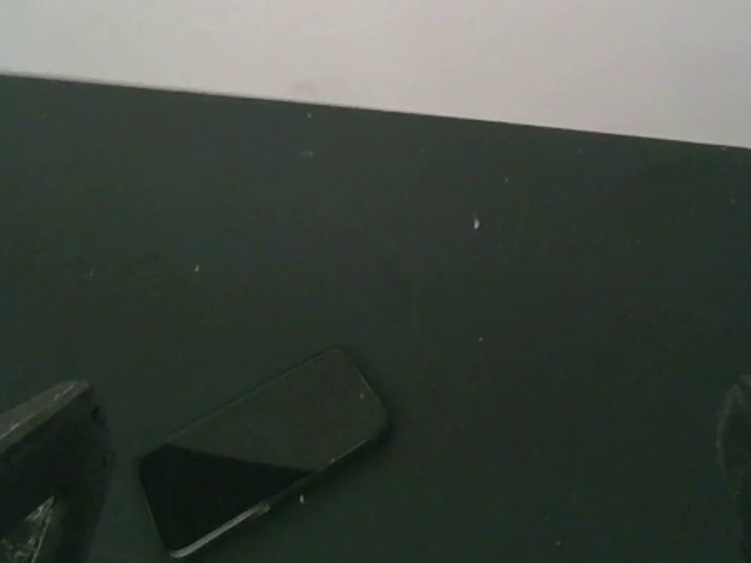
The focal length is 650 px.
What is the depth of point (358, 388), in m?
0.432
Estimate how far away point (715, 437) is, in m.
0.397
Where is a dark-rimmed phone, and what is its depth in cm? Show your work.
Location: (225, 468)
Endpoints: (150, 512), (370, 387)
Apparent size = sqrt((370 - 150)**2 + (512 - 387)**2) = 253 px
Actual size ~ 14.9 cm
Depth = focal length * actual size / apparent size = 650 * 14.9 / 253 = 38.3 cm
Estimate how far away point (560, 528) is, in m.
0.363
